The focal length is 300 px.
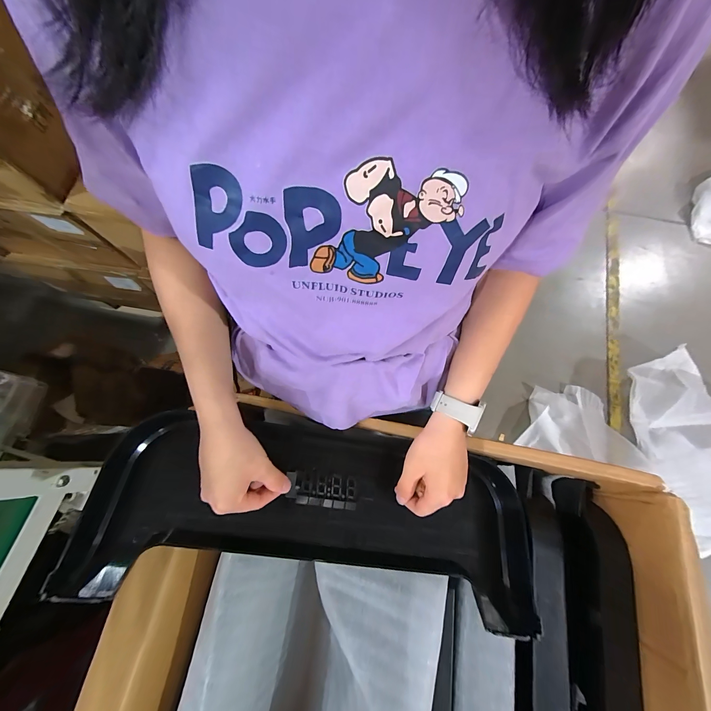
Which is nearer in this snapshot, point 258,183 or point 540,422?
point 258,183

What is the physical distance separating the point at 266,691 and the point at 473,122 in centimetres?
60.4

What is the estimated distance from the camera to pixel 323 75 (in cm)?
12.9

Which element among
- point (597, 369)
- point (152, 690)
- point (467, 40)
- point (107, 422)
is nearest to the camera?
point (467, 40)

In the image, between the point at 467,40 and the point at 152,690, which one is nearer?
the point at 467,40

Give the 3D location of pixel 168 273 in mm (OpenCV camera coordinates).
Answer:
(-193, -85, 311)

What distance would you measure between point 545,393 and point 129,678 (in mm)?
1345

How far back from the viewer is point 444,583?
36.7cm

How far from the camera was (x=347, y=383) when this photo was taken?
1.018 ft

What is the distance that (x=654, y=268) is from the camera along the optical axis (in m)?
1.43

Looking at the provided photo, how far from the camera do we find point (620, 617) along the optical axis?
35.4 centimetres

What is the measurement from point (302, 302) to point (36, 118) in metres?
0.94

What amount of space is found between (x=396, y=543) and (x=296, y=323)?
1.037ft

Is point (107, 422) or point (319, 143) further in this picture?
point (107, 422)

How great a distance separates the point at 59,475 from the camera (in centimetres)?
45.6

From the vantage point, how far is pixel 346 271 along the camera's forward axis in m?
0.20

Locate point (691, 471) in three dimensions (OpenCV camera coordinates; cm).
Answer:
(103.1, 35.8, 92.4)

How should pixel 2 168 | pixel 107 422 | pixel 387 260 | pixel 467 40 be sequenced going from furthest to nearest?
pixel 107 422
pixel 2 168
pixel 387 260
pixel 467 40

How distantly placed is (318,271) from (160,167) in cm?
10.1

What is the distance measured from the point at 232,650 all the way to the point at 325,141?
499 millimetres

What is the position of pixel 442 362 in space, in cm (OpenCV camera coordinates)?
(10.0, 0.8, 34.4)

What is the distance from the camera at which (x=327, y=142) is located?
14.6cm

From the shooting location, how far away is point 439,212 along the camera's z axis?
16.5cm
